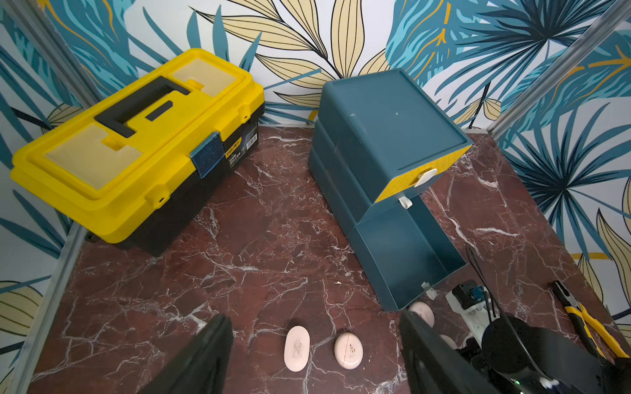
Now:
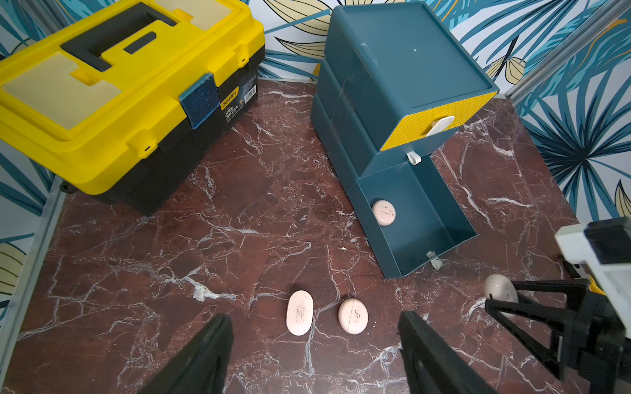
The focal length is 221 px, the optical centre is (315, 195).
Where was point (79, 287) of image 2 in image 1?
[91, 327]
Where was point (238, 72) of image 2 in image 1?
[241, 127]
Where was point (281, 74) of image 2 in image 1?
[280, 120]
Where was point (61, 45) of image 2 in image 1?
[95, 117]
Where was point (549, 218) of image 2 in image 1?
[536, 246]
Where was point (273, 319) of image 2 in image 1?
[272, 356]
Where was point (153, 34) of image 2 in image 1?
[170, 103]
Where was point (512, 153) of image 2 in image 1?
[496, 184]
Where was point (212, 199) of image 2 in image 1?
[216, 238]
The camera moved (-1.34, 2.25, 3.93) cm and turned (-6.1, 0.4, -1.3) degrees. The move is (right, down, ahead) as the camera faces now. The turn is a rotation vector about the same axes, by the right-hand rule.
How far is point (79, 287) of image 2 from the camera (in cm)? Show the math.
Same point in image 1: (91, 327)
Lens distortion: small, but non-square pixels can throw off triangulation
Depth ~ 32.4 cm
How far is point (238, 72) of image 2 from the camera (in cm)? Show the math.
Same point in image 1: (241, 127)
Lens distortion: small, but non-square pixels can throw off triangulation
Depth ~ 38.6 cm
